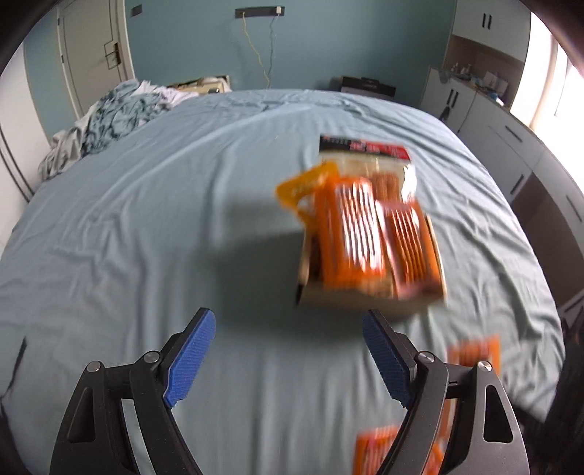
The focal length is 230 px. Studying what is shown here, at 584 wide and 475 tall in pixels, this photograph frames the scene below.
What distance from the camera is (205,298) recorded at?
0.897ft

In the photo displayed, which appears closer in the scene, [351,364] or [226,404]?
[226,404]

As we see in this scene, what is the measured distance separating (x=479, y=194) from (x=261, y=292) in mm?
598

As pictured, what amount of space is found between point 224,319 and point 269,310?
0.187 feet

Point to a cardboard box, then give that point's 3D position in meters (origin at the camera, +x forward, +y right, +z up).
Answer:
(371, 300), at (0.236, 0.092, -0.057)

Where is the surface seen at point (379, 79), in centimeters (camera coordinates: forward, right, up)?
(121.8, 66.6, 126.3)

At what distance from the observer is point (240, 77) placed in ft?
4.073

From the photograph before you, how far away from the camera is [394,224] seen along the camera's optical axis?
0.238 metres

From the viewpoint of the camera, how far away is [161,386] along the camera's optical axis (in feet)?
0.196

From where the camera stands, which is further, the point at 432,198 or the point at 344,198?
the point at 432,198

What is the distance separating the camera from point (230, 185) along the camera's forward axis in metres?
0.389

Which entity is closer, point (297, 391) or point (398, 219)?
point (297, 391)

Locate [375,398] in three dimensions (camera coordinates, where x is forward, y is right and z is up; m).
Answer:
(0.214, 0.103, -0.179)

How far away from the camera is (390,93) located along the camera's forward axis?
1182mm

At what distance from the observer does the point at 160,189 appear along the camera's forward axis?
384 millimetres

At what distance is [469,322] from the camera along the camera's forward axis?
26.2 centimetres

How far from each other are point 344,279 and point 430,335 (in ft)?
0.591

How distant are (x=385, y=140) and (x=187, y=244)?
0.558 m
